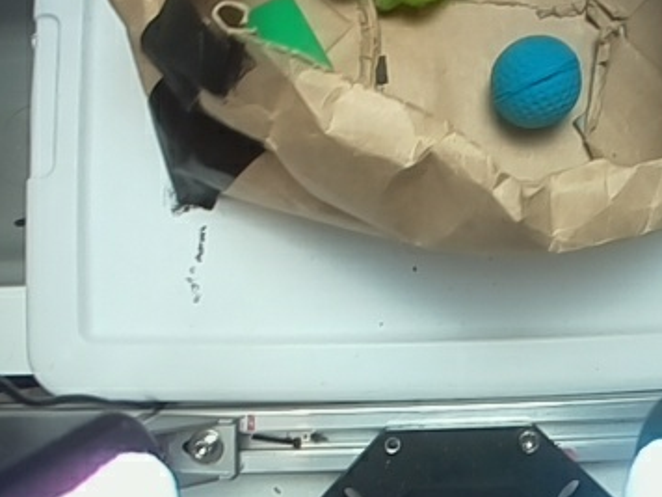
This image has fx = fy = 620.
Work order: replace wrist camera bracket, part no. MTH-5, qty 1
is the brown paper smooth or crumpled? crumpled
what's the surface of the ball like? It's covered in small dimples, with a dark line running across it.
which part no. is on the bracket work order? MTH-5
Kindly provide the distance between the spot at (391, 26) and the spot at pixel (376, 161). Around 13.6 cm
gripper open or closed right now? looks open, tips are wide apart
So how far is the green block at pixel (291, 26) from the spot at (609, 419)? Around 23.5 cm
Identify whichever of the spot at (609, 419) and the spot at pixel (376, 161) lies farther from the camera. The spot at (609, 419)
